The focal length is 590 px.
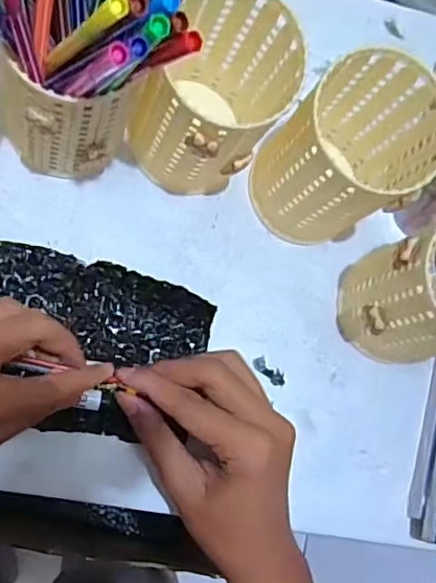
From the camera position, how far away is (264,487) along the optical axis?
32.6cm

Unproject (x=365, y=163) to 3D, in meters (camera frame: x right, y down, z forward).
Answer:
(0.099, -0.085, 0.462)

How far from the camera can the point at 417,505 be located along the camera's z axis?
42.9cm

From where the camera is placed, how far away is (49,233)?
1.306 ft

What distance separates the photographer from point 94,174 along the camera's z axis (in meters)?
0.41

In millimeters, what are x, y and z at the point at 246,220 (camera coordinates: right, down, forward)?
(17, -47, 446)

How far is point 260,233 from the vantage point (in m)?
0.45

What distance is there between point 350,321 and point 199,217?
0.427 feet

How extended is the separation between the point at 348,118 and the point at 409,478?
9.98 inches

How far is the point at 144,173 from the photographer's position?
0.43 meters

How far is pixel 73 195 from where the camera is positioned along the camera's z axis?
408 mm

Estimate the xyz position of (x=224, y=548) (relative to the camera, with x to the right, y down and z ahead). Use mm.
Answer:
(4, 154, 341)

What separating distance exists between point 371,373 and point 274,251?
11.1cm

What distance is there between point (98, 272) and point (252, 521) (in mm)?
187

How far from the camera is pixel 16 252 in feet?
1.26

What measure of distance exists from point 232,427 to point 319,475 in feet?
0.44

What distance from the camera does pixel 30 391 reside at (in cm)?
30.1

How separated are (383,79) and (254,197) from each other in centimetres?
10.3
